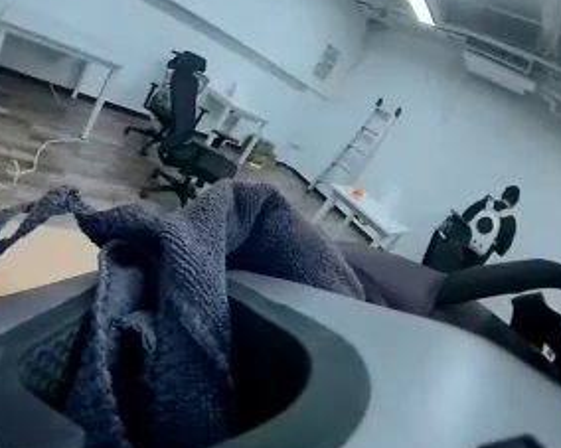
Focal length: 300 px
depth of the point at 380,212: 2.71 m.
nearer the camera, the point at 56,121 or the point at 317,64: The point at 56,121.
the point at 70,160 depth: 1.79 m.
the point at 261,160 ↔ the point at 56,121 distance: 3.18 m.
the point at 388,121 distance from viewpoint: 4.64 m.
